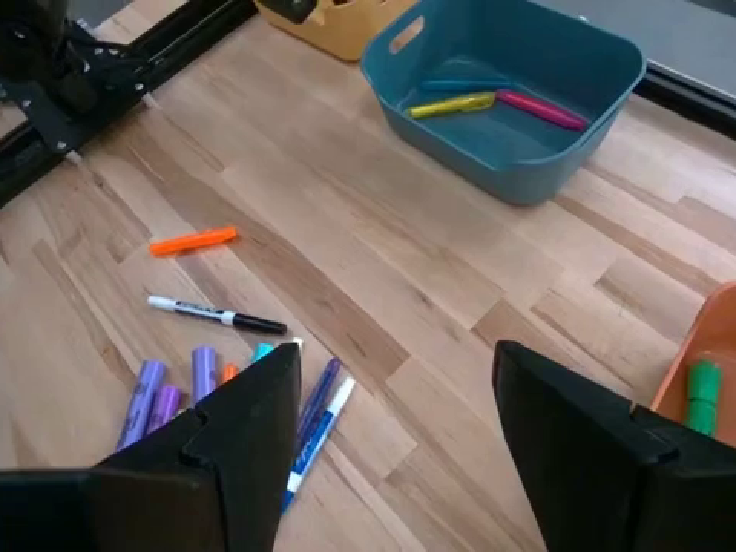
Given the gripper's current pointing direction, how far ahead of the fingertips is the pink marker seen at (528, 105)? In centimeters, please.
About 39.2 cm.
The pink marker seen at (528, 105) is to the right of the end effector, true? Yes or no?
Yes.
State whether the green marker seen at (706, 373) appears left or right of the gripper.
Right.
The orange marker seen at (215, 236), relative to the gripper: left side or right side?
Left.
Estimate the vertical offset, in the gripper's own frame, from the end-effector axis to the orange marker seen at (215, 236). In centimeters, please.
Down: 7.3 cm.
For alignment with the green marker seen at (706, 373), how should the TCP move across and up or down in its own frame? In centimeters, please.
Right: 21.8 cm, then down: 11.6 cm.
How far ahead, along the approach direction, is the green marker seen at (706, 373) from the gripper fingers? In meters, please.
About 0.184 m.
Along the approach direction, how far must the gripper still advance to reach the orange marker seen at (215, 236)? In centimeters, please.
About 35.5 cm.
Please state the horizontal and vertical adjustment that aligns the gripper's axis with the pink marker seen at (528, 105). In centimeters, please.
Right: 14.9 cm, then up: 4.4 cm.
